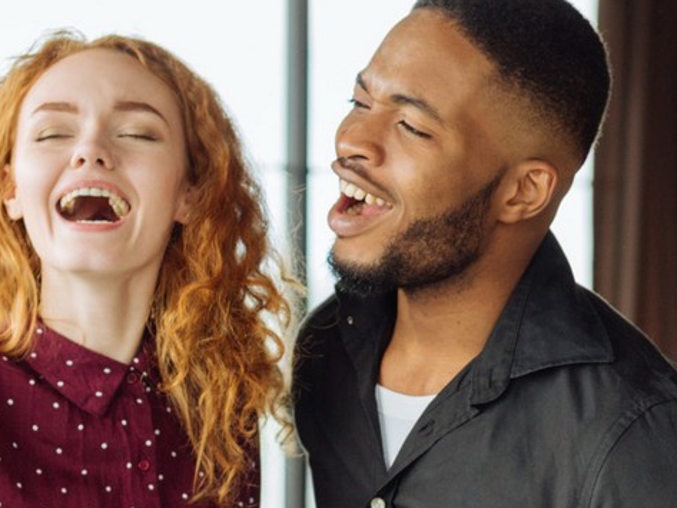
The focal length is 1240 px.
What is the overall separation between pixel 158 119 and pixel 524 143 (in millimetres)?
563

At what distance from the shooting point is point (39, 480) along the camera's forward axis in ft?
4.95

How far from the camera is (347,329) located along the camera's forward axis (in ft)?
6.63

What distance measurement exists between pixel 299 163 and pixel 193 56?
46 cm

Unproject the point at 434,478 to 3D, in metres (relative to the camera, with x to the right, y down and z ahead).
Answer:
(0.14, 0.32, 1.78)

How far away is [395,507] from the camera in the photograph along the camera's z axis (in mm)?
1816

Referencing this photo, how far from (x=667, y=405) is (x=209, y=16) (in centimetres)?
238

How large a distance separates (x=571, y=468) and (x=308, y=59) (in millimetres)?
2344

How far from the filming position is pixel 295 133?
3.83 meters

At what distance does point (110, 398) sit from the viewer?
1.62 meters

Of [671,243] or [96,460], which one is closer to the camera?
[96,460]

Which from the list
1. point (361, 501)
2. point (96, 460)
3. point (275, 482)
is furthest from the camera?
point (275, 482)

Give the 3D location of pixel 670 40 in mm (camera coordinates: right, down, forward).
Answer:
(1146, -739, 4437)

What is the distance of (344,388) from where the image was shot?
1.98m

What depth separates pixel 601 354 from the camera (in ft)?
5.74

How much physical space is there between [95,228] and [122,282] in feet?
0.35

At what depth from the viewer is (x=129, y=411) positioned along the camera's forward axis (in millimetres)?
1640

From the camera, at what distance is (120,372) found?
1.65 metres

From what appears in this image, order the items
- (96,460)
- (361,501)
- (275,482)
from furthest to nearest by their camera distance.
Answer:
1. (275,482)
2. (361,501)
3. (96,460)

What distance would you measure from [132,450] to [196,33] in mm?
2310

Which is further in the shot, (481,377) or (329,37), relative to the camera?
(329,37)

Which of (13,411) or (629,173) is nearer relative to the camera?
(13,411)

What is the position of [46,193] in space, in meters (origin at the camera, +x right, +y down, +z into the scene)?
(-0.41, -0.08, 1.70)
